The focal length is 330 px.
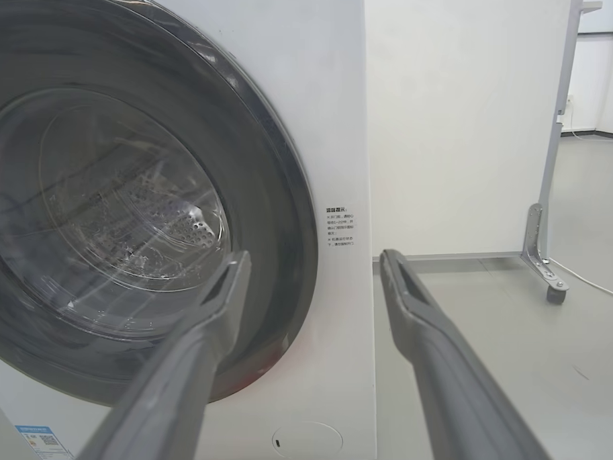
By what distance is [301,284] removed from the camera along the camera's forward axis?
0.385m

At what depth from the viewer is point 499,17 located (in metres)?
0.786

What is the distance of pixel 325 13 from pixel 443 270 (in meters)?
1.003

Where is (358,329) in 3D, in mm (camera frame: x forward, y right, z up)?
(436, 70, -135)

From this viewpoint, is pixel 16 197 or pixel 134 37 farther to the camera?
pixel 16 197

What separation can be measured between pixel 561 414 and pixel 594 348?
245 millimetres

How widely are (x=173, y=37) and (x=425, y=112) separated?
742mm

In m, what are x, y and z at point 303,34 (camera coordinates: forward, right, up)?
(0.313, -0.002, 0.179)

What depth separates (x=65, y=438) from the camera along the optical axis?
1.768 ft

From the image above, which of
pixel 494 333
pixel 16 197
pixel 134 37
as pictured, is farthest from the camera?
pixel 494 333

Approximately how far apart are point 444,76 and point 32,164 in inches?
34.18

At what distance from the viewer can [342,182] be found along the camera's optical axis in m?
0.361

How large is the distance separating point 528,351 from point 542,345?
44mm

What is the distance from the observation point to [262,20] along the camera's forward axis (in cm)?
31.0

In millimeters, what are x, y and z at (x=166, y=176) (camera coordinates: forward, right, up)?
(396, -163, 61)

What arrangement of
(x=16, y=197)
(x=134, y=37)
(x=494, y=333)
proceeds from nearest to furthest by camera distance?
(x=134, y=37), (x=16, y=197), (x=494, y=333)

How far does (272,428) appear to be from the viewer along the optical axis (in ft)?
1.679

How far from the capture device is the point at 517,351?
2.406ft

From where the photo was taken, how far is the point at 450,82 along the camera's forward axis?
848 millimetres

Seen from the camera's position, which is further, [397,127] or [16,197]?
[397,127]

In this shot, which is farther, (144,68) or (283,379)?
(283,379)

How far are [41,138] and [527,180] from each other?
109.6 cm

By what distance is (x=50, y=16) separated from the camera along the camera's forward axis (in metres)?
0.293
